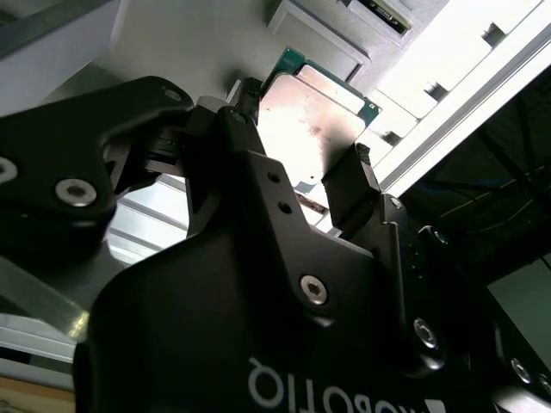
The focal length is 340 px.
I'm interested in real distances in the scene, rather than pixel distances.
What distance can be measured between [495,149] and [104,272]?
1291mm

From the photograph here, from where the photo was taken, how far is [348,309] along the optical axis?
0.080 m

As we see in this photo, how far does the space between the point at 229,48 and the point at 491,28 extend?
15.1cm

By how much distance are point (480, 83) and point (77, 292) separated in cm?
24.4

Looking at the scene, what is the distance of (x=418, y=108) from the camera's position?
0.227m

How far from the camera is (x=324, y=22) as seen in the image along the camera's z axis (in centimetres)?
18.5

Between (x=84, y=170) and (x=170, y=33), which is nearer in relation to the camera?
(x=84, y=170)

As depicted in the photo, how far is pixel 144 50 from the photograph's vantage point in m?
0.193

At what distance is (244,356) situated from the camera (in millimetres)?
60

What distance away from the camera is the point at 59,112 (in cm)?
7.9

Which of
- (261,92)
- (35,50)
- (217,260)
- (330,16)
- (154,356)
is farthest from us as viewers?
(330,16)

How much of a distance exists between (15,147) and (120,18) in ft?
0.498

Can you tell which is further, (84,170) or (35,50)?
(35,50)

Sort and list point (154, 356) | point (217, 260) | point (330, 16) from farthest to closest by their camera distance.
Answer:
1. point (330, 16)
2. point (217, 260)
3. point (154, 356)

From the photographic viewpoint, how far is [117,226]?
0.988ft

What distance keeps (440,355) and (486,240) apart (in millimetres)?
1662

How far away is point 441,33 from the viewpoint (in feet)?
0.639

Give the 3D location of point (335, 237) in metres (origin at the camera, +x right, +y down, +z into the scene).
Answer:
(0.018, 0.010, 0.101)

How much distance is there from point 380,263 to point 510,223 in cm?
161.4

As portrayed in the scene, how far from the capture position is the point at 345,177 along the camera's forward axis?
0.498ft

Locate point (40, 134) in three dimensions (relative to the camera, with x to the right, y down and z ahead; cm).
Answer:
(-4.9, -1.5, 7.1)

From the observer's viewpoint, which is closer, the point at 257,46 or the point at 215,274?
the point at 215,274

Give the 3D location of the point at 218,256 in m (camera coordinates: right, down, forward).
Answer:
(-0.012, 0.011, 0.075)
